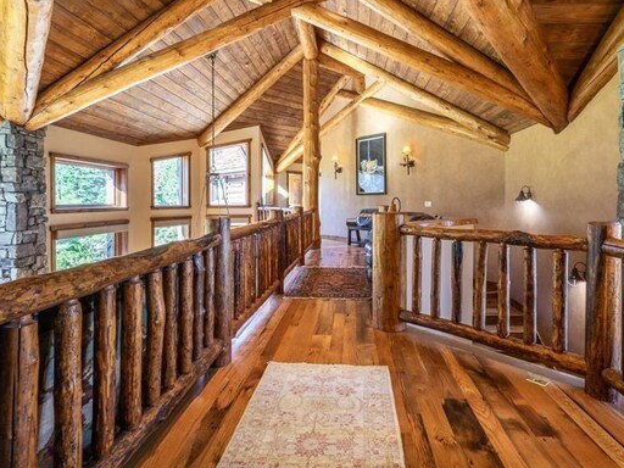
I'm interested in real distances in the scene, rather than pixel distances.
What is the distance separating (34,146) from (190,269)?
4.19 metres

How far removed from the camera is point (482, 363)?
7.70 feet

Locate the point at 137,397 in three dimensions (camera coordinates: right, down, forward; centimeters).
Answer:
(-68, 64, 155)

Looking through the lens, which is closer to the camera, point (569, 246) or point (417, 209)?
point (569, 246)

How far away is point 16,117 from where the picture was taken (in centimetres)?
458

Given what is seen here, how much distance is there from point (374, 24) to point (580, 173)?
3.35 m

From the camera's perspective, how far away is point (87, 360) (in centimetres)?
138

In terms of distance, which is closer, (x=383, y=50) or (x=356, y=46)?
(x=383, y=50)

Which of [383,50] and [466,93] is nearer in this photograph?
[383,50]

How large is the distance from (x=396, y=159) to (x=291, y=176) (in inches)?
156

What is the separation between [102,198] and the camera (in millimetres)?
7896

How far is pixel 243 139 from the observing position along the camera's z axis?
353 inches

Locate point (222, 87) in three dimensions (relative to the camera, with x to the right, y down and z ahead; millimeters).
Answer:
(-1645, -2738, 7302)

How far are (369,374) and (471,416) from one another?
0.64 m

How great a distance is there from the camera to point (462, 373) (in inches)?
87.7

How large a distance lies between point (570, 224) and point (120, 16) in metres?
5.59

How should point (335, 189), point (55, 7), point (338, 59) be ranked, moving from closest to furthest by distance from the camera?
point (55, 7), point (338, 59), point (335, 189)

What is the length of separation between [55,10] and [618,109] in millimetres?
5341

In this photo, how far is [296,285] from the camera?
468 cm

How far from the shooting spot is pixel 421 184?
8362mm

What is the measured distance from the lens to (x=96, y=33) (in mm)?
4434

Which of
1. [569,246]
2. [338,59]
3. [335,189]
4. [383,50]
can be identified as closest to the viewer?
[569,246]

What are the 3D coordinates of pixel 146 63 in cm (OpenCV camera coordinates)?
(-187, -194, 454)
